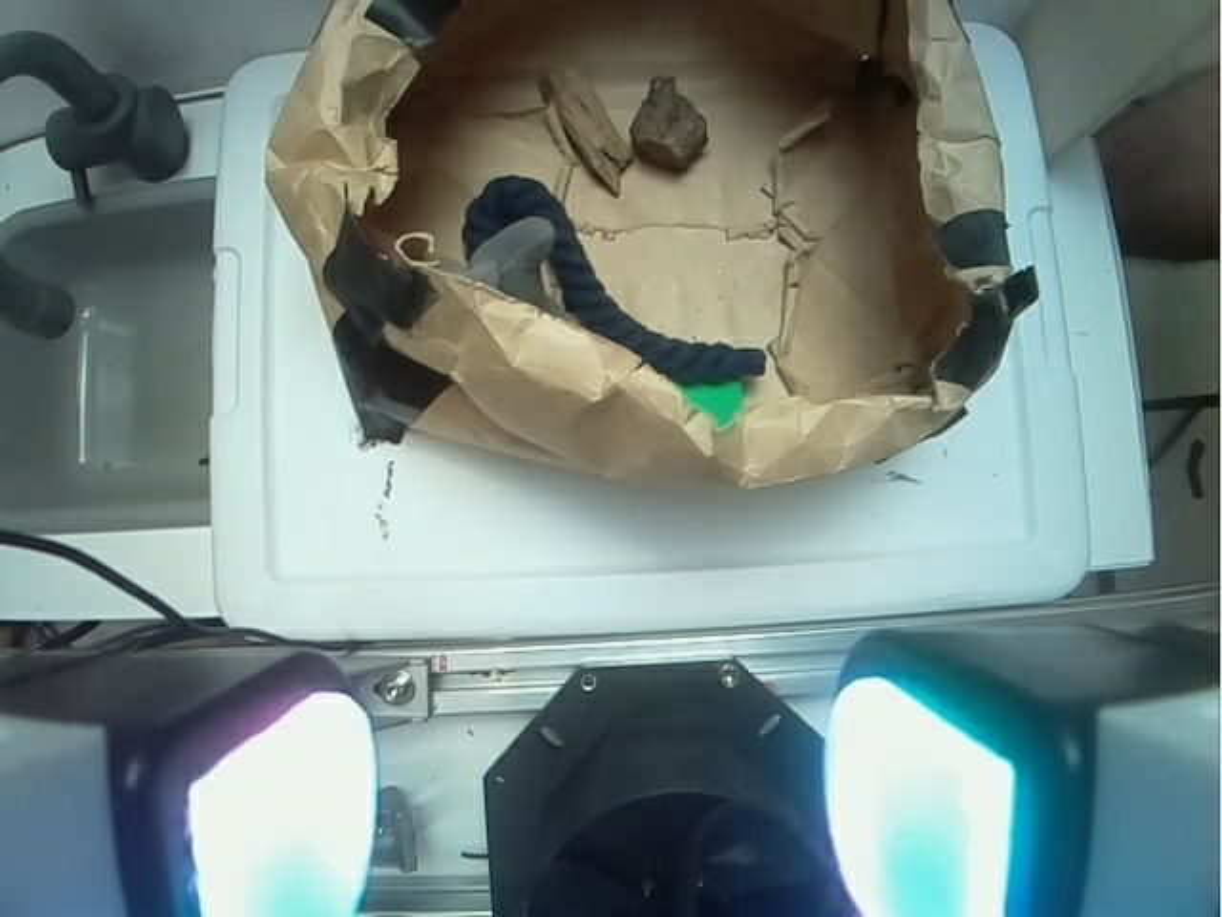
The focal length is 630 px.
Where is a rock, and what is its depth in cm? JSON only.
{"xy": [669, 127], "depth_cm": 28.3}
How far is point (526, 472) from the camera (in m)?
0.29
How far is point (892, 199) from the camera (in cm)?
29.2
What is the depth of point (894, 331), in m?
0.29
